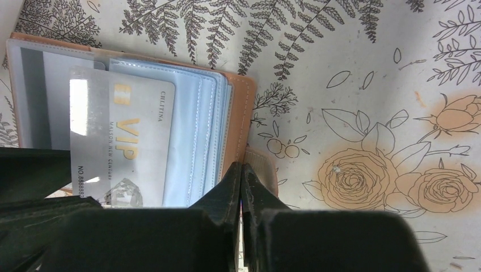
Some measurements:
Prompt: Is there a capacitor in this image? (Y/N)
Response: N

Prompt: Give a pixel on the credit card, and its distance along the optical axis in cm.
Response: (121, 147), 14.6 cm

